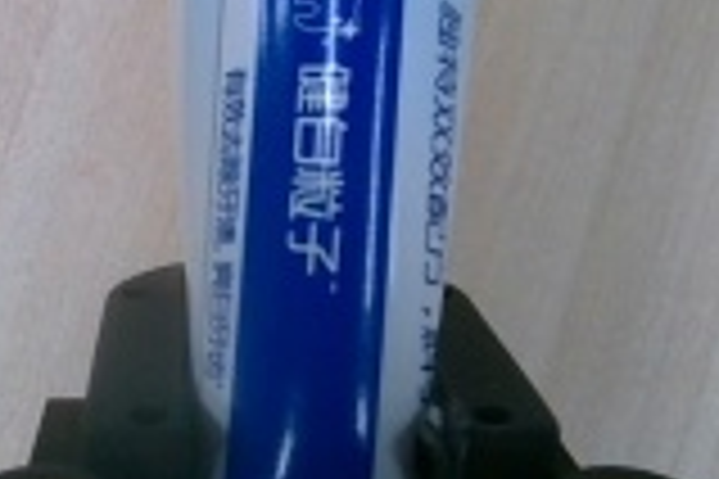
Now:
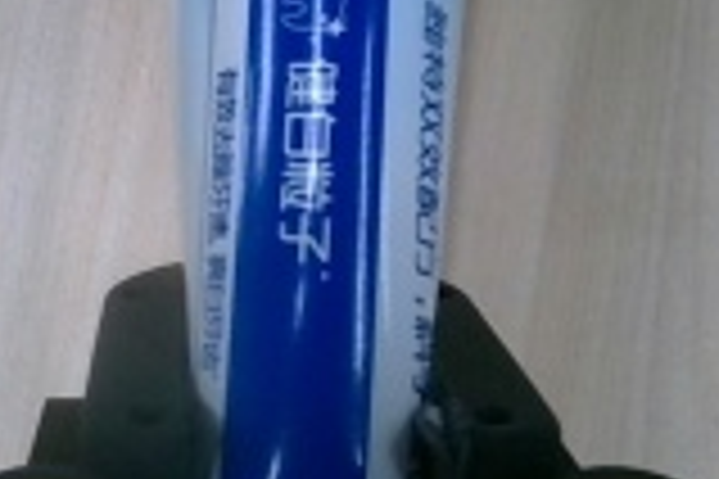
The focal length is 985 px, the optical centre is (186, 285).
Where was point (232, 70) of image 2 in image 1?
moved
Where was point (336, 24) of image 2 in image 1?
moved
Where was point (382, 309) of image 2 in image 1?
moved
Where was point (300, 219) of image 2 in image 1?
moved
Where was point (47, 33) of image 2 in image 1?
out of view
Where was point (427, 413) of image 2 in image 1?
on the gripper
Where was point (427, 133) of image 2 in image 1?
moved
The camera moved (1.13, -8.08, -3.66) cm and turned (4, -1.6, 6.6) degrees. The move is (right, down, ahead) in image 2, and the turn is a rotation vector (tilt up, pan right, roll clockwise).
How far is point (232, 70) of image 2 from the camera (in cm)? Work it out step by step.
In image 1: it moved, so can't triangulate
Depth ≈ 7.7 cm
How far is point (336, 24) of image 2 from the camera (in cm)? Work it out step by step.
In image 1: it moved, so can't triangulate
Depth ≈ 7.5 cm
